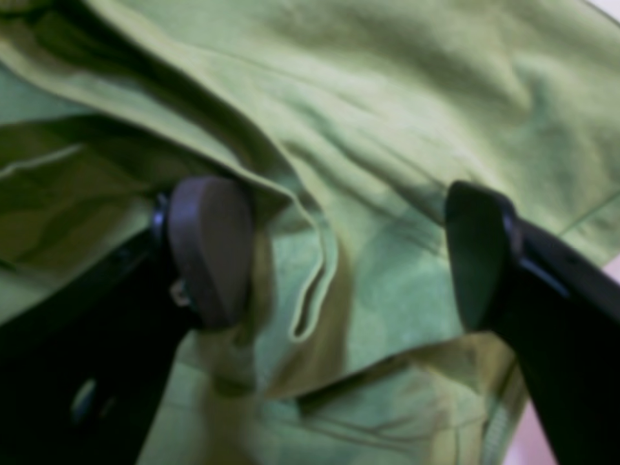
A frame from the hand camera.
What is the distance between the camera and the point at (380,384) (metres)? Round it. Leave out the unit. -> 0.10
I want to know how far the point at (473,374) is from the camera. I need it in metres. Round it. Leave out the unit. -> 0.10
Find the real distance, not the image one, between the point at (361,271) and the point at (380,384). I need it in metres. Round it. Leave out the unit. -> 0.03
Between the point at (417,167) and the point at (609,186), what's the distance (metres)? Round it. Leave out the unit. -> 0.07
From the viewpoint of this shot, is the point at (464,147) under 0.04 metres away? -> no
Tell me the distance from the camera to the point at (300,155). I need it in metres. Round it. Leave out the unit. -> 0.10
